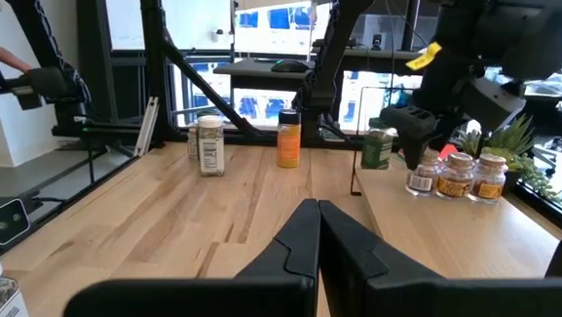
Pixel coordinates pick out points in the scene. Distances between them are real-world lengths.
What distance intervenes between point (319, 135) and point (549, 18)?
535 mm

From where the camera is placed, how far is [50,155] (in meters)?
2.738

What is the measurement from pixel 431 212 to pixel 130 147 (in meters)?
0.712

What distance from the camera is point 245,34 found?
10.224ft

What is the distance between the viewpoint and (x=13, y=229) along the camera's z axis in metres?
0.378

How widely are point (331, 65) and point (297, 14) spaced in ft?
8.900

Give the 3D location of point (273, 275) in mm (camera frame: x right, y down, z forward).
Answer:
(-1, 22, 58)

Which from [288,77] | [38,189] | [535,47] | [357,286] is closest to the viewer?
[357,286]

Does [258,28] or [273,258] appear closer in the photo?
[273,258]

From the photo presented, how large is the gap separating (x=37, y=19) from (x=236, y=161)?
1.532 feet

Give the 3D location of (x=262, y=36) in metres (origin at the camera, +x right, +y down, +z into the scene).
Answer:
(-0.182, -1.209, 3.136)

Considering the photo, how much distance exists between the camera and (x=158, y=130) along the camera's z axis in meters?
0.761

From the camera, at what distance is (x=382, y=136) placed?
0.594 metres

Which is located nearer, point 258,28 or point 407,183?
point 407,183

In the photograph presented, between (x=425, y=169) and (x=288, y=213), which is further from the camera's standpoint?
(x=288, y=213)

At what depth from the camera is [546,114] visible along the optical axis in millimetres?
2334

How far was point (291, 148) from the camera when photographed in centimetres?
63.4

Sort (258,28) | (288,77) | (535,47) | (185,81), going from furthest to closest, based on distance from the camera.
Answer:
(258,28) > (288,77) > (185,81) > (535,47)

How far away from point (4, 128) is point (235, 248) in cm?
280.1

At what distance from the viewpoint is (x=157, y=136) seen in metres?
0.756

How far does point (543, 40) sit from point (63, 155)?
325.5cm

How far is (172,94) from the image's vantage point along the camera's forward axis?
0.773 meters

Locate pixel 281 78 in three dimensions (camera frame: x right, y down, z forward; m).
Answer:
(0.004, -0.265, 1.049)
